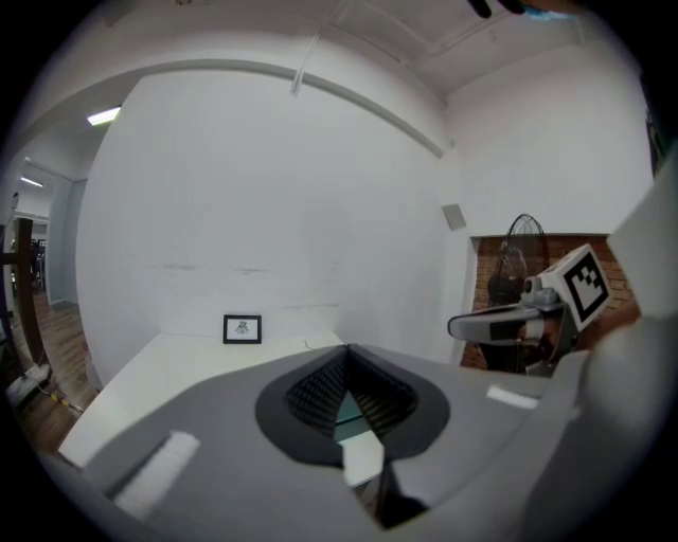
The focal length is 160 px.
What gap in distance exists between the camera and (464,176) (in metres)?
1.049

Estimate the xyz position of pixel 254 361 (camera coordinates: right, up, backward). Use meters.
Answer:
(-0.276, -0.294, -0.434)

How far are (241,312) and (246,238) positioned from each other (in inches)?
11.20

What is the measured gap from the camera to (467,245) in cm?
104.3

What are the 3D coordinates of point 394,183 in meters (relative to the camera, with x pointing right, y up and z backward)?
(0.318, 0.516, -0.857)

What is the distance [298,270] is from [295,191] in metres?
0.332

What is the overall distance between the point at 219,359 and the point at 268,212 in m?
0.547

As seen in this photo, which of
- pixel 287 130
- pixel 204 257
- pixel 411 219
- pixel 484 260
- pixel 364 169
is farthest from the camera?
pixel 484 260

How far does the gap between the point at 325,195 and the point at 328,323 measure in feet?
1.920

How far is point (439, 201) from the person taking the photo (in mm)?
1077

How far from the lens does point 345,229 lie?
28.73 inches

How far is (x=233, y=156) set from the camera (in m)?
0.479

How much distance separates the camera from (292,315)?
63.9cm

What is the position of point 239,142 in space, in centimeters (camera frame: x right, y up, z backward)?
(-41.1, 52.1, -48.0)

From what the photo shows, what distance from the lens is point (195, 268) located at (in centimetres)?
45.9

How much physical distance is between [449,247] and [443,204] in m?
0.348

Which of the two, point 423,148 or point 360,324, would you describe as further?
point 423,148

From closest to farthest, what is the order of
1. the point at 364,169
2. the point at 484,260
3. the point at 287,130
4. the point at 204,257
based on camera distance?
1. the point at 204,257
2. the point at 287,130
3. the point at 364,169
4. the point at 484,260

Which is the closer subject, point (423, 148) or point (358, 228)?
point (358, 228)

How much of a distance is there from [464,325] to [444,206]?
1.255 m

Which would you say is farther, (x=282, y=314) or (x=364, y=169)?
(x=364, y=169)

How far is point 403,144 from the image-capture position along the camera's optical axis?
885mm

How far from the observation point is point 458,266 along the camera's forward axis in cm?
108.8
